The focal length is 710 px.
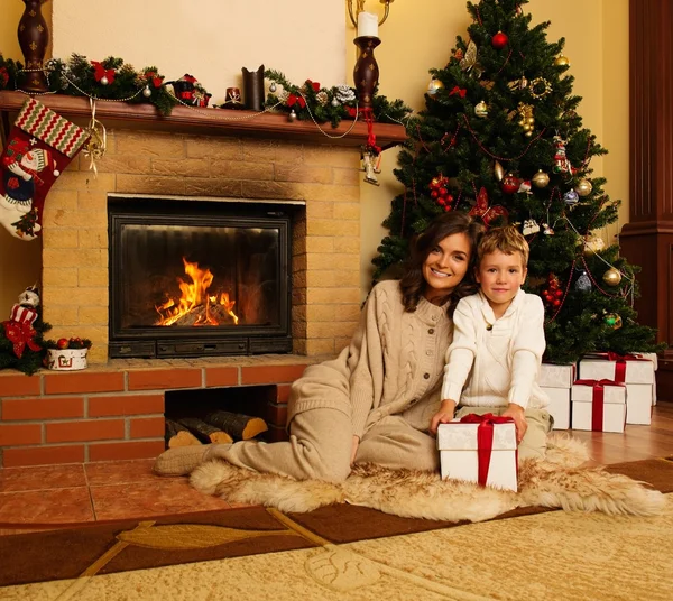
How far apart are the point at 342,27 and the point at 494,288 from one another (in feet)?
4.85

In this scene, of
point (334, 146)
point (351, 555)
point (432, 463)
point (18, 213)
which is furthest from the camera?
point (334, 146)

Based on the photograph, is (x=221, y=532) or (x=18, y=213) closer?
(x=221, y=532)

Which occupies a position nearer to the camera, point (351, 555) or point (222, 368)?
point (351, 555)

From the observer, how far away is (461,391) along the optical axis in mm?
2326

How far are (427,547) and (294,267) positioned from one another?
1.77 meters

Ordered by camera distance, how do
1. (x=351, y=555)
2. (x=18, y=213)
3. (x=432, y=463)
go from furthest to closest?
(x=18, y=213) → (x=432, y=463) → (x=351, y=555)

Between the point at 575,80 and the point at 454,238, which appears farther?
the point at 575,80

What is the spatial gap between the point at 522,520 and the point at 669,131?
299cm

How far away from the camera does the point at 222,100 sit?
2889 millimetres

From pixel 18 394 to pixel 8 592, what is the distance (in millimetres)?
1215

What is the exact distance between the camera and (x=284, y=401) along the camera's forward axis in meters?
2.81

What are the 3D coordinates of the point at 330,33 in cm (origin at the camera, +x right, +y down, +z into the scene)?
(-3, -115, 304)

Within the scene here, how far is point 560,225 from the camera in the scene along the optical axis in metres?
3.22

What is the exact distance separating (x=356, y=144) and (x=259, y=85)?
20.0 inches

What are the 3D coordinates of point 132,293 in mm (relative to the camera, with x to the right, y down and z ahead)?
(-846, -30, 2938)

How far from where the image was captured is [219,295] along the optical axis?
309 centimetres

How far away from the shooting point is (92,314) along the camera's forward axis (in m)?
2.74

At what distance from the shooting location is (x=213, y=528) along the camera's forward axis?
69.1 inches

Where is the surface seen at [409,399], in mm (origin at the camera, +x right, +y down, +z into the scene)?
(243, 329, 2342)

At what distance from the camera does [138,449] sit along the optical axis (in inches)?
103

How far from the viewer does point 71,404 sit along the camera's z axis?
254 cm

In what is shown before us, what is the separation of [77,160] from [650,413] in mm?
2663
